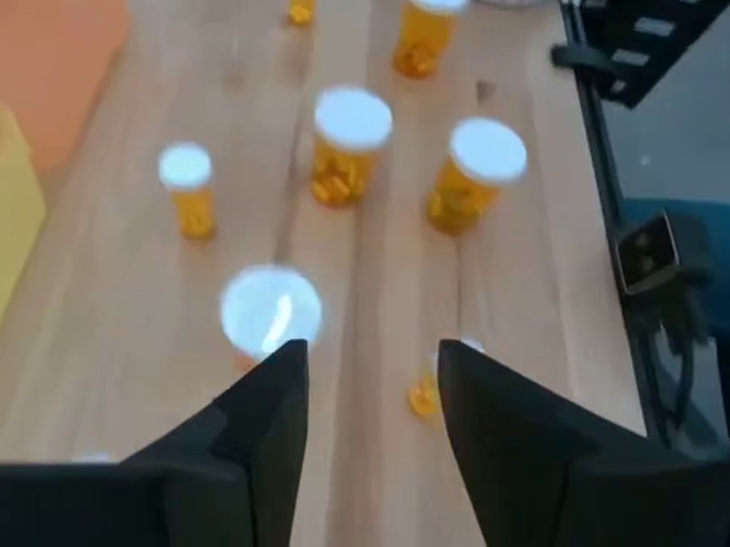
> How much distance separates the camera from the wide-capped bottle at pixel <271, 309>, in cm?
Around 21.7 cm.
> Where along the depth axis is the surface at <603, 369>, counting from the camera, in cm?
Close to 31.0 cm.
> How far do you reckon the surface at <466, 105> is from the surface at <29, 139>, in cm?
About 31.8 cm, straight-line.
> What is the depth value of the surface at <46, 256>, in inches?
10.8 in.
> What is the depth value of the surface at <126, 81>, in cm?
Looks like 34.6 cm.
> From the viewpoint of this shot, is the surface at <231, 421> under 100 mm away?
Yes
